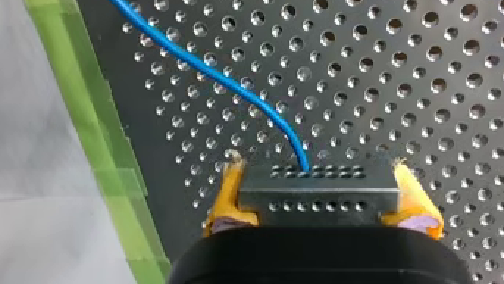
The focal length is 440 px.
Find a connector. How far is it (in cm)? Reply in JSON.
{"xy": [318, 199], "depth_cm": 10.9}
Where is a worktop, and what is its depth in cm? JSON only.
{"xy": [473, 41], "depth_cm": 25.7}
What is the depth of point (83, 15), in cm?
29.5
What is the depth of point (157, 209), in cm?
35.9
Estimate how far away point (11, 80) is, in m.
0.34
